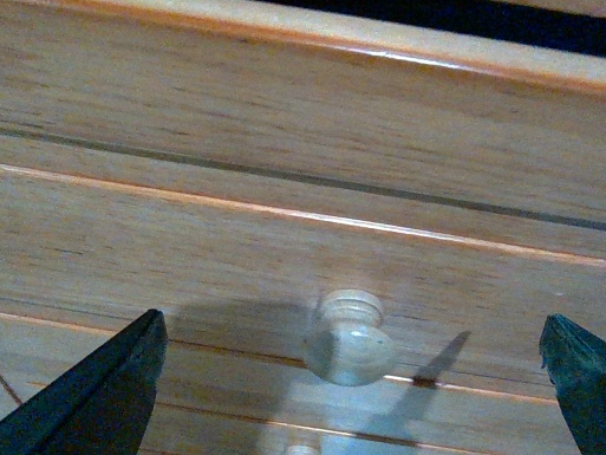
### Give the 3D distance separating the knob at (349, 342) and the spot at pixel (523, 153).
58 millimetres.

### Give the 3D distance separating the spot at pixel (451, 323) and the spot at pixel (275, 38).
85 millimetres.

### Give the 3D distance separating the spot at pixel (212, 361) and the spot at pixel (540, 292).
100 millimetres.

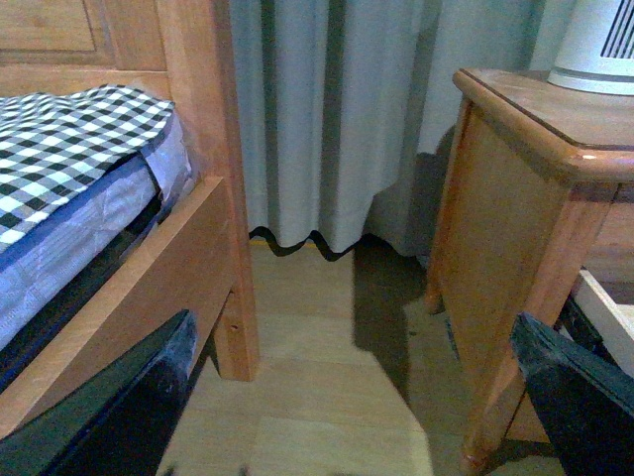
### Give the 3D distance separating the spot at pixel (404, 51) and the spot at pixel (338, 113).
180 millimetres.

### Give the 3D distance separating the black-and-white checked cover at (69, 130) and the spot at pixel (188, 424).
488 millimetres.

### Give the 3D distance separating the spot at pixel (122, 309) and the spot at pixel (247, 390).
446 millimetres.

